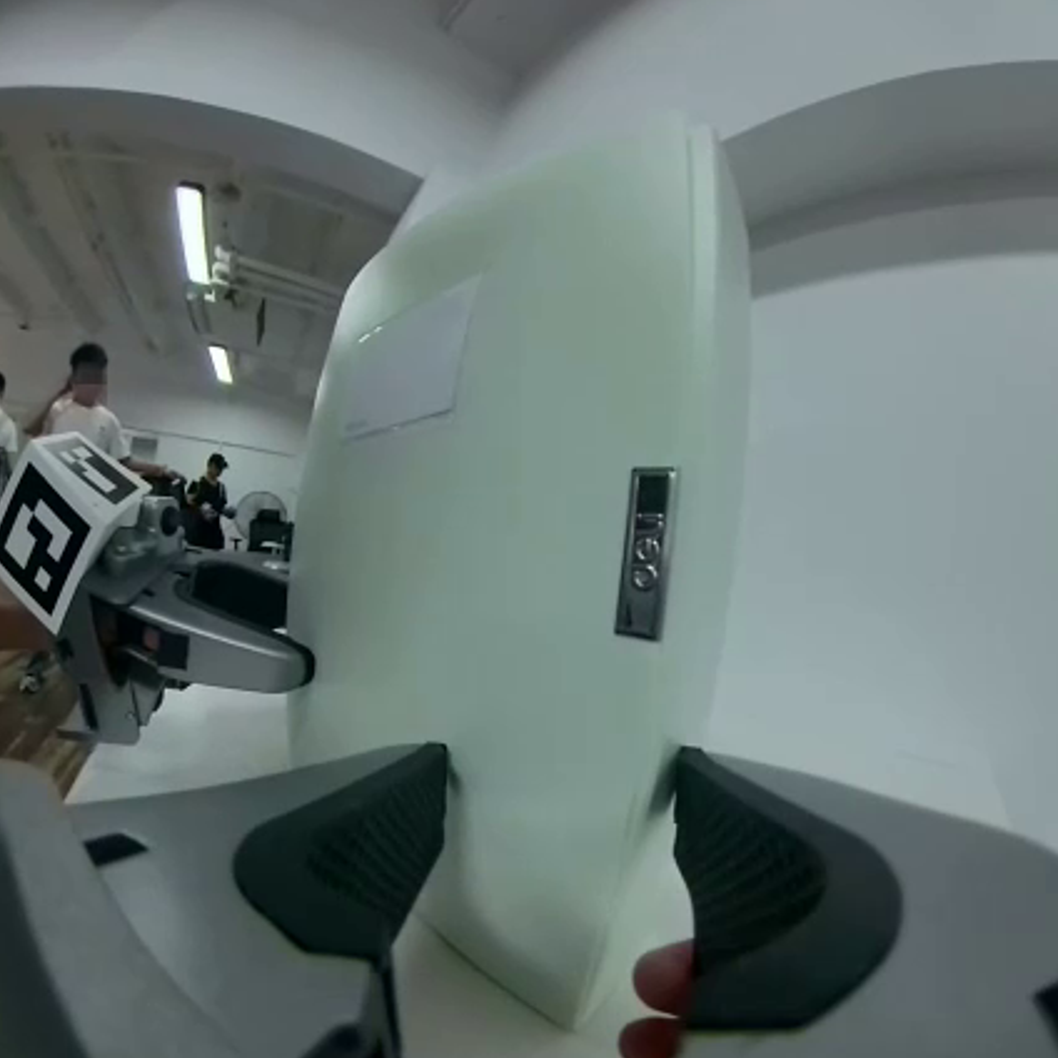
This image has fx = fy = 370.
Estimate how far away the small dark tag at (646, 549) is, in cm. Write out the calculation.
Real size ≈ 3.6 cm
Edges: (637, 636), (656, 468)
Size in the image = √((656 − 637)² + (636 − 468)²) = 169 px
Depth = focal length × real size / size in the image = 370 × 3.6 / 169 = 7.9 cm
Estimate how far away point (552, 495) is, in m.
0.093
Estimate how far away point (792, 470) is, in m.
0.416
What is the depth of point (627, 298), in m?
0.085
